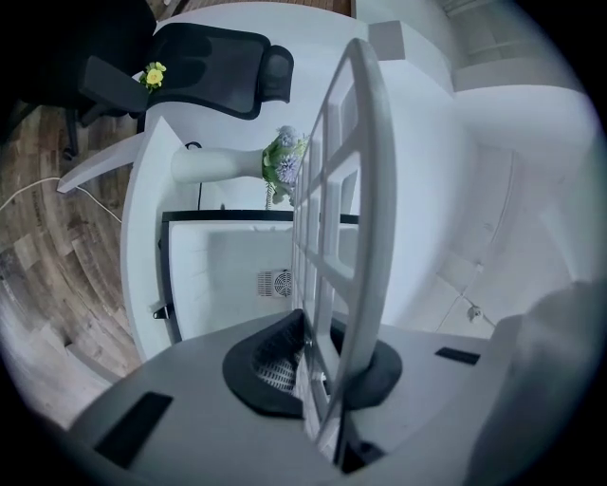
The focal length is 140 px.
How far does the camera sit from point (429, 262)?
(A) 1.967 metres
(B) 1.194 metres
B
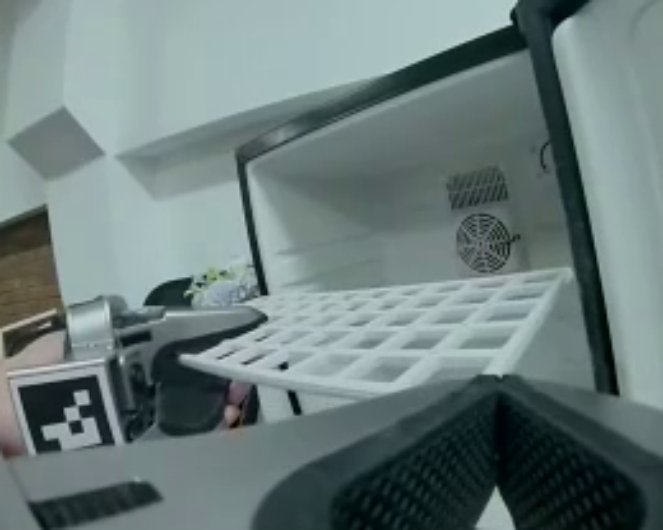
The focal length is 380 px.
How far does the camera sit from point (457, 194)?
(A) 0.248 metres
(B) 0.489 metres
B
